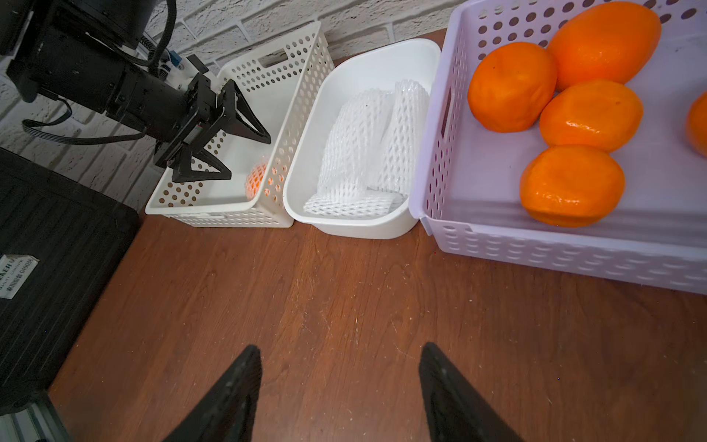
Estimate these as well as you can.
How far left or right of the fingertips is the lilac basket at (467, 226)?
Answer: 8.6 cm right
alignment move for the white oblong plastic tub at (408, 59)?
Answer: 8.6 cm right, 11.6 cm up
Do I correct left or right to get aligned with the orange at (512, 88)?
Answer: right
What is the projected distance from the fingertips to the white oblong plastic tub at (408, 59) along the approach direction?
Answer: 31.7 cm
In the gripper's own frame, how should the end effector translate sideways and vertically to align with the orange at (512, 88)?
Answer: 15.0 cm right, 8.5 cm up
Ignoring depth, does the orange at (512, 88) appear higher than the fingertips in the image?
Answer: yes
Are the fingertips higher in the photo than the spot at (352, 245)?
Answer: no
